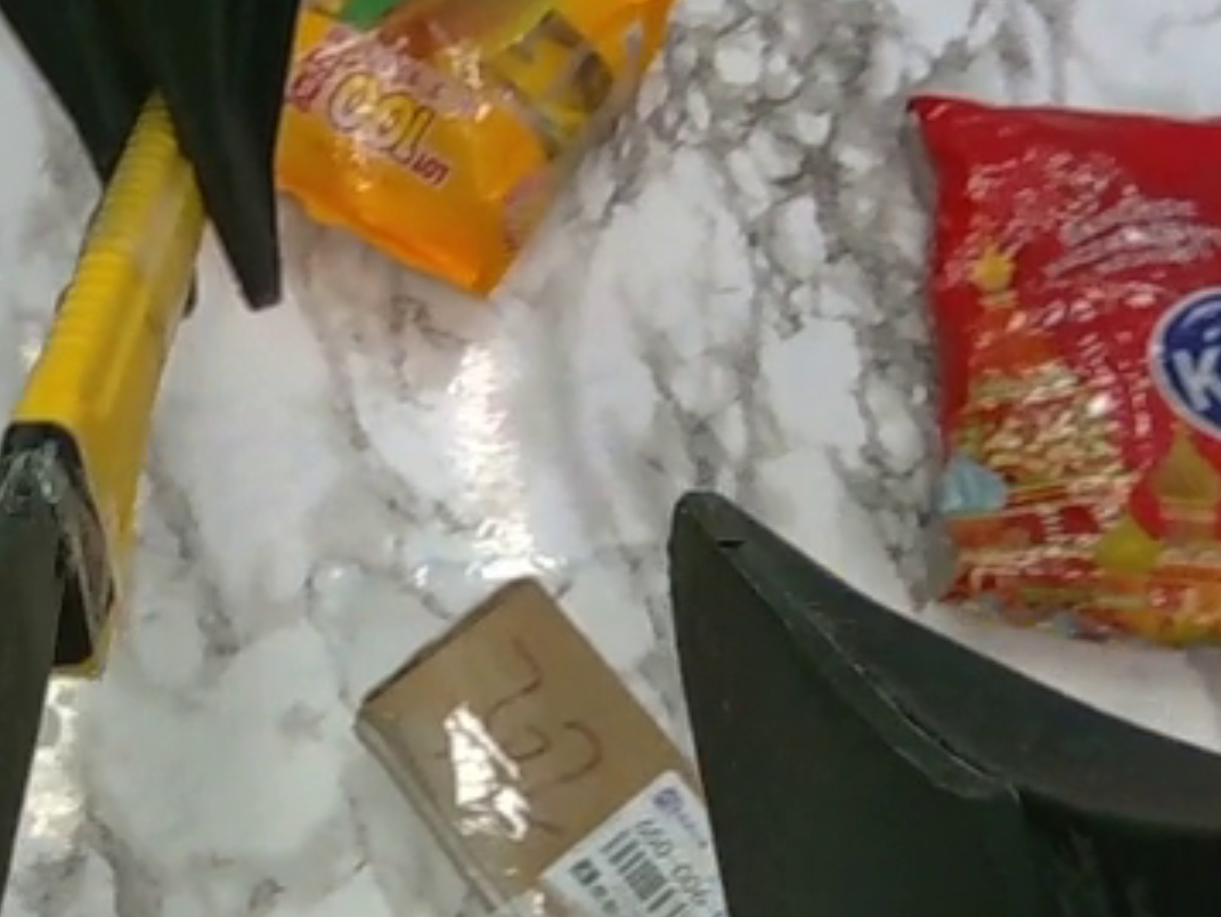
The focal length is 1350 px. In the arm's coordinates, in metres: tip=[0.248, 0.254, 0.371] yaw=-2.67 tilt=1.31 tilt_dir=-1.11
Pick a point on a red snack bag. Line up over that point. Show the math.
Red snack bag: pixel (1209, 439)
Where the gripper would land: (390, 839)
Error right in the picture: about 0.297 m
Error up in the picture: about 0.126 m
Picture right, in the arm's axes = (cos(yaw), sin(yaw)) = (cos(-2.67), sin(-2.67)) = (-0.891, -0.454)
Picture up, in the arm's axes = (-sin(yaw), cos(yaw)) = (0.454, -0.891)
Move = error right * picture right + error up * picture up = 0.297 * (-0.891, -0.454) + 0.126 * (0.454, -0.891) = (-0.207, -0.247) m
New position = tip + move = (0.248, 0.254) + (-0.207, -0.247) = (0.041, 0.007) m
Distance to move = sqrt((-0.207)^2 + (-0.247)^2) = 0.322 m
Lined up before moving (within 0.02 m)? 0.322 >= 0.02, so no
